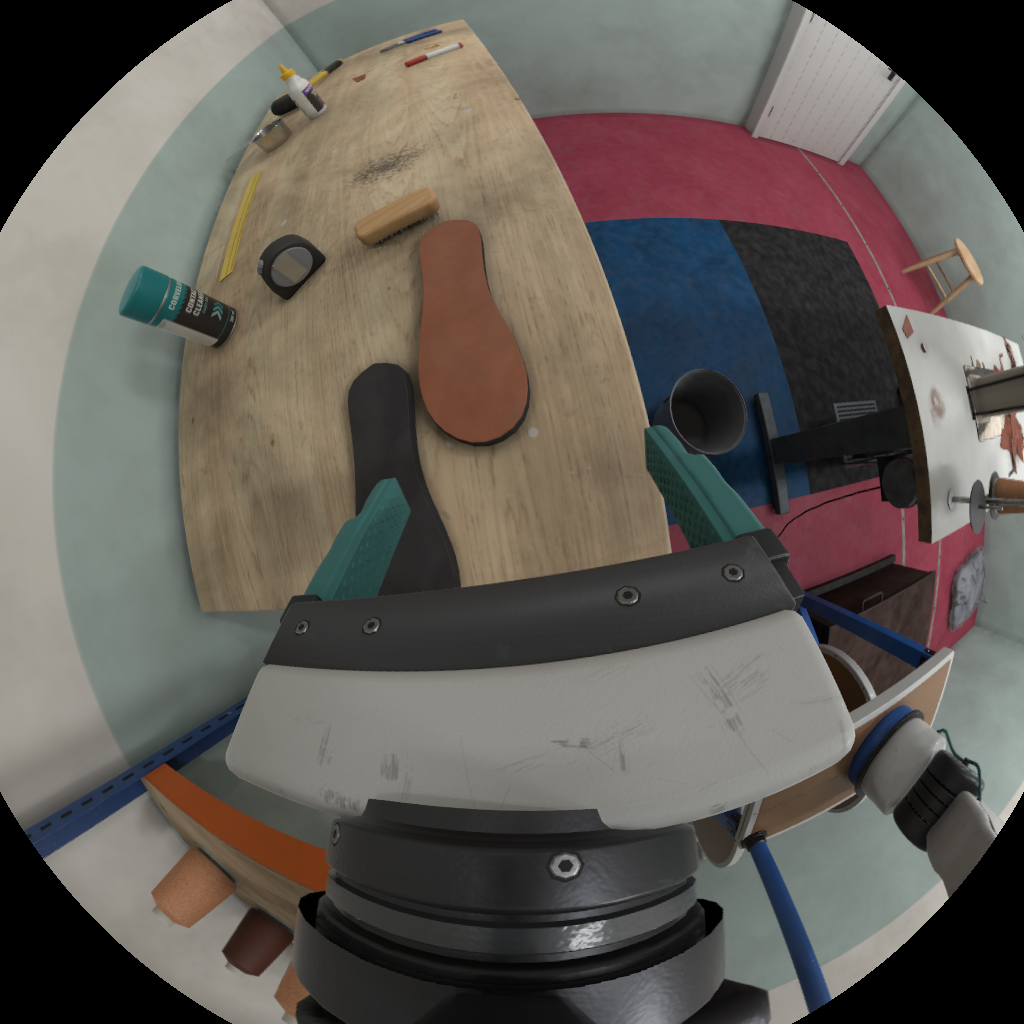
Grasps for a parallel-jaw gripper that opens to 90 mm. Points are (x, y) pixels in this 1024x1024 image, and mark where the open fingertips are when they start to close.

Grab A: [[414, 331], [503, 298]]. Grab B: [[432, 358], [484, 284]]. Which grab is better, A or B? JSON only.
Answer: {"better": "A", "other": "too_narrow"}

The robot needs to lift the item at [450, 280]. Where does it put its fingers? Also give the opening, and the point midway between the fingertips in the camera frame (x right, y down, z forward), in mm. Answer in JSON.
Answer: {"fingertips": [[414, 337], [506, 303]], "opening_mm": 90, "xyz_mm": [-48, -175, 285]}

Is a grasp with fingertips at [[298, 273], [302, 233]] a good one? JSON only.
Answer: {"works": true}

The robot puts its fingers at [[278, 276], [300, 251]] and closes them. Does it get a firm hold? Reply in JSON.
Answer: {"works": false, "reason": "too_narrow"}

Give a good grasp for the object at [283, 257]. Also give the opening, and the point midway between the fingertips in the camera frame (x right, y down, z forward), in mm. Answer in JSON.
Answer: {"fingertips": [[264, 291], [314, 237]], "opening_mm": 85, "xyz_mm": [-257, -285, 275]}

